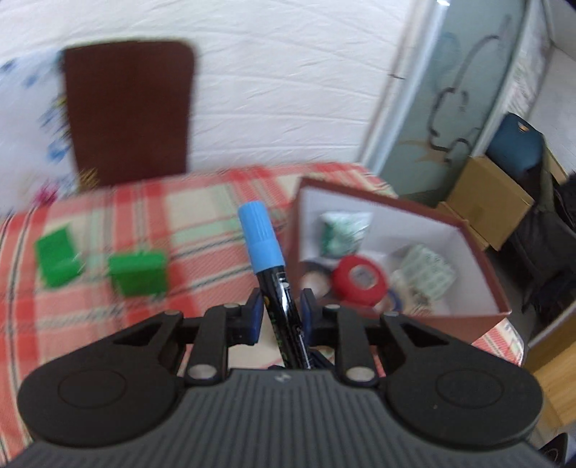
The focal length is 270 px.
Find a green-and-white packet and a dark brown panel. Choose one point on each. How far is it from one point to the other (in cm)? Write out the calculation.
Green-and-white packet: pixel (342, 230), depth ~ 33.7 cm
Dark brown panel: pixel (130, 108), depth ~ 31.3 cm
Difference across the image ~ 34.3 cm
Depth difference = 33.7 - 31.3 = 2.4 cm
Total distance = sqrt(difference across the image**2 + depth difference**2) = sqrt(34.3**2 + 2.4**2) = 34.4 cm
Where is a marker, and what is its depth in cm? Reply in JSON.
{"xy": [279, 277], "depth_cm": 13.4}
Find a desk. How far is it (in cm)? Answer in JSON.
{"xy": [108, 317], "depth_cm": 23.1}
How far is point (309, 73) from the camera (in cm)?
45.1
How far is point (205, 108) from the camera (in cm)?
40.4
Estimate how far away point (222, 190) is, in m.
0.407
